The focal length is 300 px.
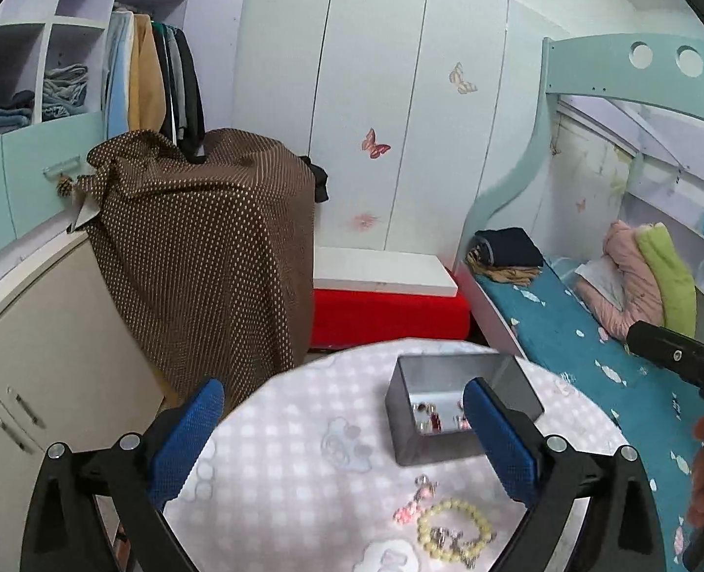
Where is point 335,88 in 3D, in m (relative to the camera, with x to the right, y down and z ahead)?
(-0.061, -0.807, 1.039)

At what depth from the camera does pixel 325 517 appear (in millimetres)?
199

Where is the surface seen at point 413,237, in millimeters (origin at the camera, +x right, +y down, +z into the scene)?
(297, -233, 1413)

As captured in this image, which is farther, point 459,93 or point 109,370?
point 459,93

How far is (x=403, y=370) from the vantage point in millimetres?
300

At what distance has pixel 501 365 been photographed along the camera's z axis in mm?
314

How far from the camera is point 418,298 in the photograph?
1181 millimetres

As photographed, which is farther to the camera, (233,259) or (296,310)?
(296,310)

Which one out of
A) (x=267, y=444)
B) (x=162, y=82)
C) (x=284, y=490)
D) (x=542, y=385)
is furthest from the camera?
(x=162, y=82)

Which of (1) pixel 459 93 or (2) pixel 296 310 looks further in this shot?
(1) pixel 459 93

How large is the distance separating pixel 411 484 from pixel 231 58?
138.6 centimetres

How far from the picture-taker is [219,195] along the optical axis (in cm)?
52.1

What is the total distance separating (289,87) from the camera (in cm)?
101.8

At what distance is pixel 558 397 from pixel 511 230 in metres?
1.128

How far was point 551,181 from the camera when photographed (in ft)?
4.111

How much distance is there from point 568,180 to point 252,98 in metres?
1.602

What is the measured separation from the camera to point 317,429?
0.916 ft

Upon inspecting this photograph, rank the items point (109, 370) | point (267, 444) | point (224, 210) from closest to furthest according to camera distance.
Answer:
point (267, 444) → point (224, 210) → point (109, 370)

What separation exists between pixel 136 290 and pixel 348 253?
916 millimetres

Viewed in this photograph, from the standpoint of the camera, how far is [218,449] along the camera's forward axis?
23.8 cm

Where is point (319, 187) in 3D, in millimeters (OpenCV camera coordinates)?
(-123, -386, 1126)

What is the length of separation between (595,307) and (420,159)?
3.480 feet

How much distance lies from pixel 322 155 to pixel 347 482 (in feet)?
3.984
